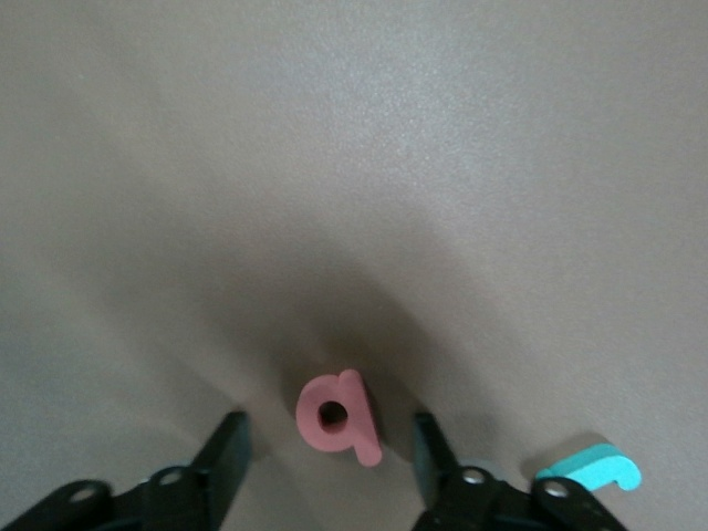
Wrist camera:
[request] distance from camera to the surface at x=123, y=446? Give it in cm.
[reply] I'd estimate 15.2 centimetres.
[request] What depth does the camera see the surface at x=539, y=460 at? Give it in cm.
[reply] Roughly 15.0 centimetres.
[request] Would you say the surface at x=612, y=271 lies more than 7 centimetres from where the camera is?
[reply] Yes.
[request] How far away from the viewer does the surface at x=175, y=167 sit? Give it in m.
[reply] Depth: 0.137 metres.
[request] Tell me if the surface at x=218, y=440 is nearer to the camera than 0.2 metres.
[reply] Yes.
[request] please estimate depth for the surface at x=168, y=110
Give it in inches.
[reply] The camera is 5.3 inches from the surface at x=168, y=110.
